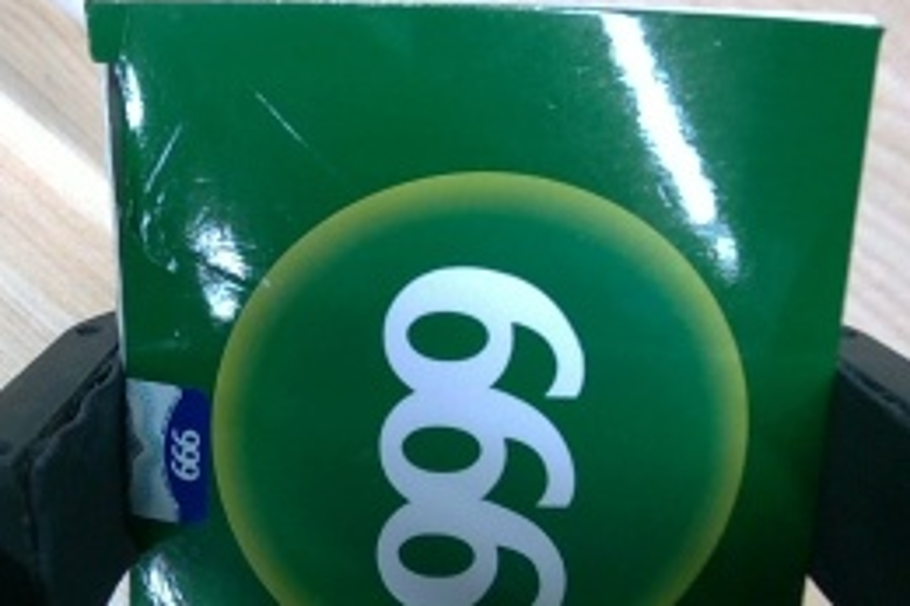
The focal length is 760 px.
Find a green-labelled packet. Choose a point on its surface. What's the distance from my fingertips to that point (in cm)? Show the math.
Where the fingertips would meet: pixel (443, 355), depth ≈ 11.2 cm
Green-labelled packet: pixel (484, 215), depth ≈ 7.6 cm
Forward = object depth - fingertip depth = 7.6 - 11.2 = -3.6 cm
Right of the fingertips ≈ 0.1 cm
Down from the fingertips ≈ -1.7 cm
Distance = √(forward² + right² + down²) = √((-3.6)² + 0.1² + (-1.7)²) = 4.0 cm
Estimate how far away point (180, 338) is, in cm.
7.9
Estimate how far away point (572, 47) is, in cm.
7.3
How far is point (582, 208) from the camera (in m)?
0.076
